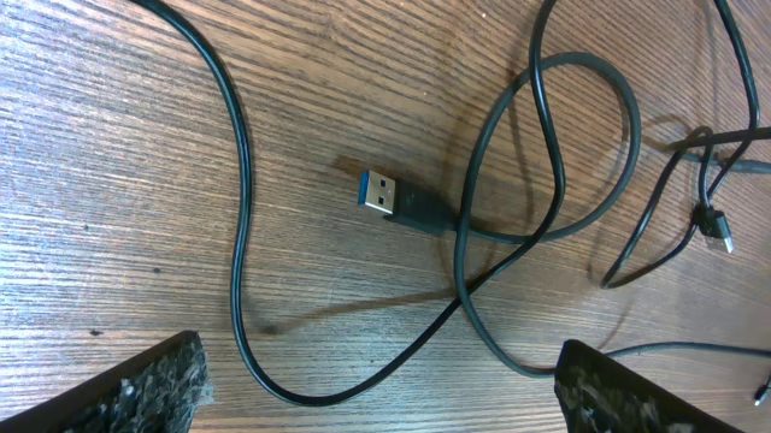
**Question:** How far in front of the tool tip does the USB plug near (416, 208) sit along the approach axis, ignoring sideways offset? Measure in centimetres. Tell me briefly.
**Answer:** 6.3 cm along the approach axis.

**Question:** From the jaws, how far left or right is the USB plug near (416, 208)? Measure in centimetres. Tell me briefly.
**Answer:** 1.2 cm right.

**Question:** In the gripper frame, what's the up/down move from the current aim to the USB plug near (416, 208)? Measure in centimetres. Tell me briefly.
**Answer:** Target offset 1.0 cm up.

